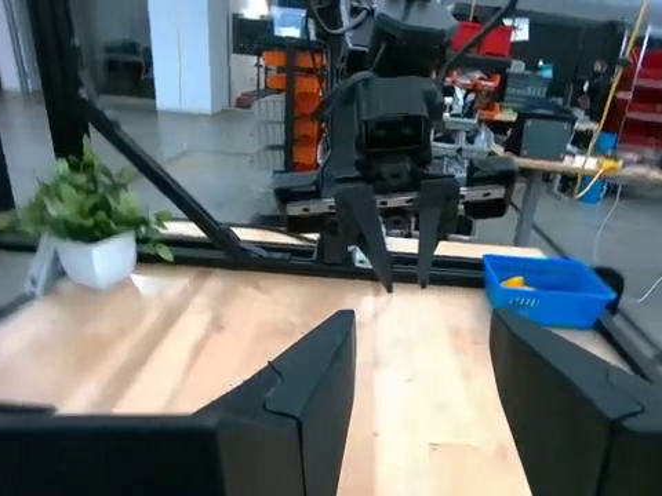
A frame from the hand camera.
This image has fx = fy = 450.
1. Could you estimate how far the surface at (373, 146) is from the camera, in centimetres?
32.6 cm.
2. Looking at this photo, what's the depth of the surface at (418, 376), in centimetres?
46.7 cm.
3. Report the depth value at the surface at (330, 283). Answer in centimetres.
66.1 cm.
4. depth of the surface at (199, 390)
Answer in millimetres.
441 mm.
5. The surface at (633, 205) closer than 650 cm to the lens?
Yes.
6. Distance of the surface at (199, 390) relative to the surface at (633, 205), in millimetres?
4796 mm.
